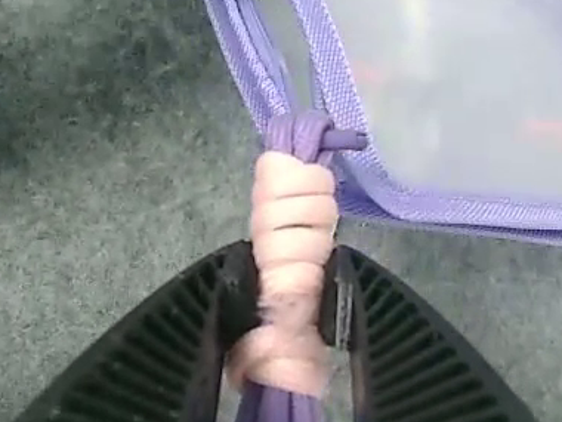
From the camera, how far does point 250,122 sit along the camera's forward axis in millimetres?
298

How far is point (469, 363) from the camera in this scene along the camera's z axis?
0.320 ft

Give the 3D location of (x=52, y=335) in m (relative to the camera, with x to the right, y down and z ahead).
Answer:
(-0.087, 0.047, 0.269)

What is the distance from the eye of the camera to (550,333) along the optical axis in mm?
303

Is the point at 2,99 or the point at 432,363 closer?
the point at 432,363

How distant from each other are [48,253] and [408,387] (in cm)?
21.0

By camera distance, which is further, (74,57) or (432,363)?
(74,57)

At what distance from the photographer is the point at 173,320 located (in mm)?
109

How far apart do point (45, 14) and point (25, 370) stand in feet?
0.48

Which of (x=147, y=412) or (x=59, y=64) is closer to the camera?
(x=147, y=412)

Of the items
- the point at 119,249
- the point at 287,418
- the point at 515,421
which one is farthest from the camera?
the point at 119,249

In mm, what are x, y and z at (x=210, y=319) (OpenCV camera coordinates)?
(-11, 17, 111)

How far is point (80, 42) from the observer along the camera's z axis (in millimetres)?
292

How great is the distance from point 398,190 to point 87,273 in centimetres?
14.4

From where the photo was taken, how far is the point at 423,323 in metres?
0.11

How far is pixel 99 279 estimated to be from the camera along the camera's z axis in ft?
0.90

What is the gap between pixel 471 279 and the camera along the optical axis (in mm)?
301

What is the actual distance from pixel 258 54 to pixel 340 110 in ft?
0.14

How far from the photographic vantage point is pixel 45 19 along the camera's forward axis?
29.1 cm

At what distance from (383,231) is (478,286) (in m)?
0.05

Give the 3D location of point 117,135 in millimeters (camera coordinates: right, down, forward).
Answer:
(-69, -32, 287)

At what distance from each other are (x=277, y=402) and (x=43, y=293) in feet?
0.58

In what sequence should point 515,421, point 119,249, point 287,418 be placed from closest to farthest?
point 515,421, point 287,418, point 119,249
